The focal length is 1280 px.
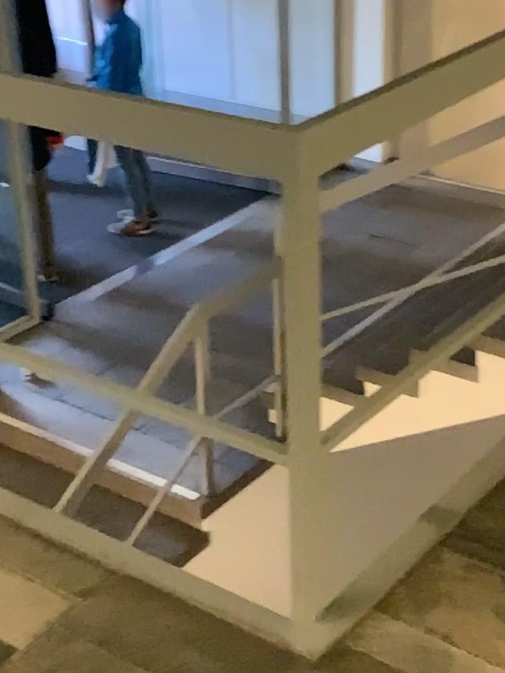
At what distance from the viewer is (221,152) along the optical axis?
1.95 meters

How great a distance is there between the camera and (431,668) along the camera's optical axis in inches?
83.5

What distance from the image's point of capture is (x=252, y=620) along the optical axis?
2226 millimetres

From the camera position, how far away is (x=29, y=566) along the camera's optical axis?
94.1 inches

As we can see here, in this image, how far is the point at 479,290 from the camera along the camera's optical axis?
2681 mm

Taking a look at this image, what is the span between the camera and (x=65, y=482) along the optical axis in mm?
2496

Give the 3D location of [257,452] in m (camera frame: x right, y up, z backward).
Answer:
(0.01, -0.20, -2.23)

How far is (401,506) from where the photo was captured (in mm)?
2450

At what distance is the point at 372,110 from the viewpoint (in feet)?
6.41

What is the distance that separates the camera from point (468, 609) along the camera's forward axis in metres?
2.25
